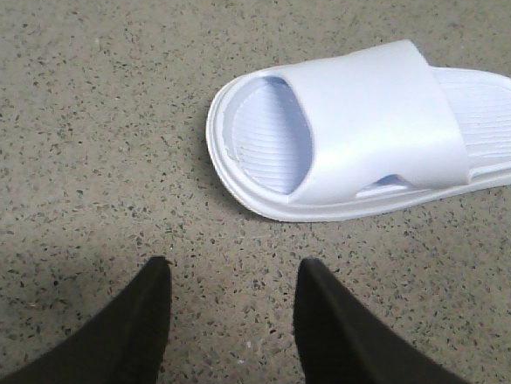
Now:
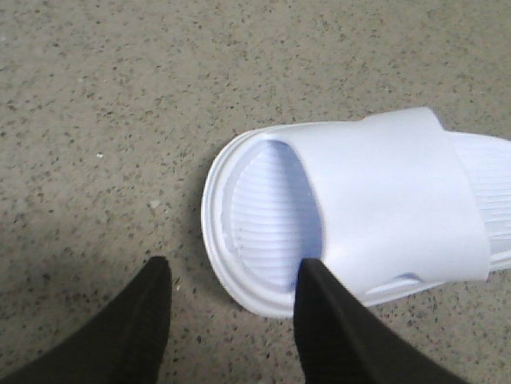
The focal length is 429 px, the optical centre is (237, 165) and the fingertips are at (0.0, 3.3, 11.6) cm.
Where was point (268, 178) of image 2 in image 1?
[266, 109]
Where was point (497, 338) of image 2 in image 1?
[493, 248]
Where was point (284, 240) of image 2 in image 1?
[282, 158]
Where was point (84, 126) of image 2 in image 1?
[103, 76]
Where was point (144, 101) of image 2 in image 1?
[153, 54]
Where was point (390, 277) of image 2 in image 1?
[377, 179]
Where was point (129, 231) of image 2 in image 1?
[147, 158]
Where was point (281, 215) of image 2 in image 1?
[279, 141]
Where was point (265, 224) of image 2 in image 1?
[264, 146]
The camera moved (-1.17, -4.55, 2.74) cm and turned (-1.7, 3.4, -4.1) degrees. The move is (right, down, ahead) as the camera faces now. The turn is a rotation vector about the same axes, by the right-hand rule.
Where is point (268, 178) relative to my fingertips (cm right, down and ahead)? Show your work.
In image 1: (266, 109)
Lens distortion: small
Without the rotation = (266, 109) rotated by (1.7, -3.4, 4.1) degrees = (245, 97)
Disparity in y = 97 - 178 = -81 px
Pixels from centre = 97 - 165 = -68 px
Depth = (focal length · move down - pixels from centre · move ahead) / disparity = (429 · (-4.55) - (-68) · 2.74) / (-81) = (-1951.95 - (-186.32)) / (-81) = -1765.63 / (-81) = 21.8 cm
Right of the camera = (x - centre x) · depth / focal length = (268 - 237) · 21.8 / 429 = 1.6 cm
Down from the camera = (y - centre y) · depth / focal length = (178 - 165) · 21.8 / 429 = 0.7 cm
Offset = (right, down, depth) - fingertips = (1.6, 0.7, 21.8) - (0.0, 3.3, 11.6) = (1.6, -2.6, 10.2) cm
Between the fingers? no
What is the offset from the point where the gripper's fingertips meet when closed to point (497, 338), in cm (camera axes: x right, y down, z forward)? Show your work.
In image 1: (493, 248)
Lens distortion: small
Without the rotation = (493, 248) rotated by (1.7, -3.4, 4.1) degrees = (453, 249)
Disparity in y = 249 - 338 = -89 px
Pixels from centre = 249 - 165 = 84 px
Depth = (focal length · move down - pixels from centre · move ahead) / disparity = (429 · (-4.55) - 84 · 2.74) / (-89) = (-1951.95 - 230.16) / (-89) = -2182.11 / (-89) = 24.5 cm
Right of the camera ≈ 14.7 cm
Down from the camera ≈ 9.8 cm
Offset = (right, down, depth) - fingertips = (14.7, 9.8, 24.5) - (0.0, 3.3, 11.6) = (14.7, 6.5, 12.9) cm
Between the fingers? no
